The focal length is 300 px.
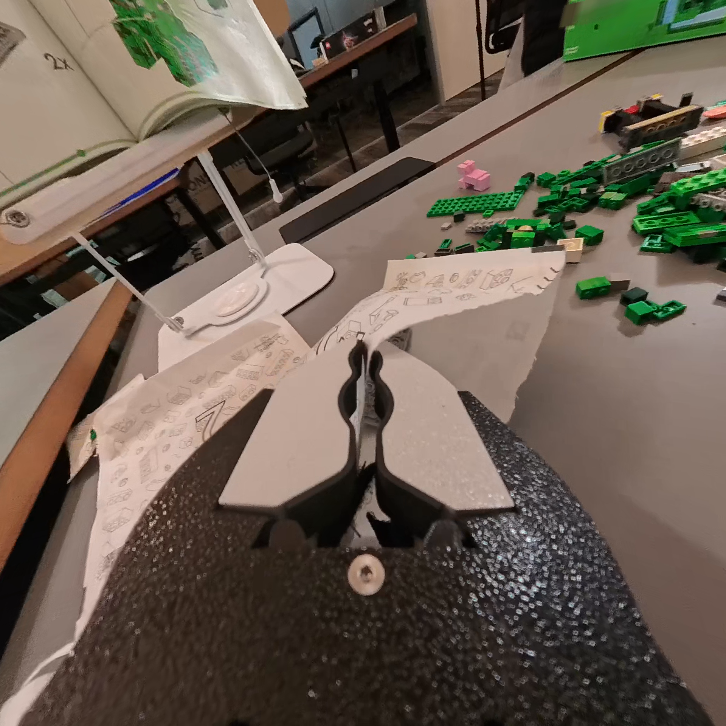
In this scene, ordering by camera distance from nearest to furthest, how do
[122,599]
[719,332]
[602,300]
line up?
[122,599] < [719,332] < [602,300]

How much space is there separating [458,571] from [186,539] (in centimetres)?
4.9

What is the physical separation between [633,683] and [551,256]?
0.443 ft

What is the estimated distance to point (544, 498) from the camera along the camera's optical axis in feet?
0.215

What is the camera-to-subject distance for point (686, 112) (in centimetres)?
26.8

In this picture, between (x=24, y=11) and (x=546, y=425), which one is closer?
(x=546, y=425)

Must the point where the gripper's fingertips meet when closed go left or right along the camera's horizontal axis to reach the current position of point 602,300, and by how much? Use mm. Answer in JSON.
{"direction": "right", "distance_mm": 154}

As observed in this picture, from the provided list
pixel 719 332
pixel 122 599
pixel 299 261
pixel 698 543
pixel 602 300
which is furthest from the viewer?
pixel 299 261

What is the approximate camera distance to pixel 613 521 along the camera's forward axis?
0.126 meters

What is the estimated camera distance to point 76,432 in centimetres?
31.0

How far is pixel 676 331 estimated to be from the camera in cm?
16.8

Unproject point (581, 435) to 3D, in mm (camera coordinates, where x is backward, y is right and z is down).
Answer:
(-152, 109, 36)

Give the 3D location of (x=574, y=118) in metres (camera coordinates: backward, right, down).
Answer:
(-0.386, 0.267, -0.310)

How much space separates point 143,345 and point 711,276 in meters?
0.555

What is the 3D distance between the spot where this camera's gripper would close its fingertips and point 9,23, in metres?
0.332

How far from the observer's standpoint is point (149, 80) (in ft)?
0.749

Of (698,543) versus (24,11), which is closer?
(698,543)

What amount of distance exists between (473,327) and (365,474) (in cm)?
9.7

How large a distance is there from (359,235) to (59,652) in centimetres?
42.8

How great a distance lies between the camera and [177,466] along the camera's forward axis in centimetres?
23.4

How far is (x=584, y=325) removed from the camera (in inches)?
7.50

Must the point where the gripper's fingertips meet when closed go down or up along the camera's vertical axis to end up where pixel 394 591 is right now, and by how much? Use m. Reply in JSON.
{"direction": "down", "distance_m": 0.045}

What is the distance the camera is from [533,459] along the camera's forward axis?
7.4cm

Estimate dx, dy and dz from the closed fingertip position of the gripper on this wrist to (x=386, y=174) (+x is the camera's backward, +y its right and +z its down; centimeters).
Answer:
(-36.0, 3.9, -30.3)

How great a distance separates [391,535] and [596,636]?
115 mm

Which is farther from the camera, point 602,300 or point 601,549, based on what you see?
point 602,300

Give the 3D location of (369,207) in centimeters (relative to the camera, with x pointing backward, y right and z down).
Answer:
(-44.1, 1.0, -22.5)
